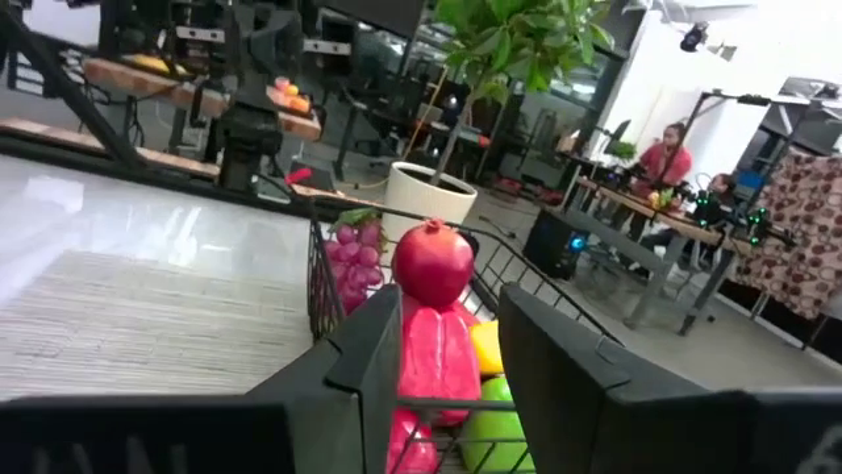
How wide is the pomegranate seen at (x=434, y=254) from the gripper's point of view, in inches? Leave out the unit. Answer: 2.9
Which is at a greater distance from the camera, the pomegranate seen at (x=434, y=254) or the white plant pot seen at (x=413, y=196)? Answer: white plant pot
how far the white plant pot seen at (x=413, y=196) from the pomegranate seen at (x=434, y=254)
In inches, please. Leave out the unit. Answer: 7.6
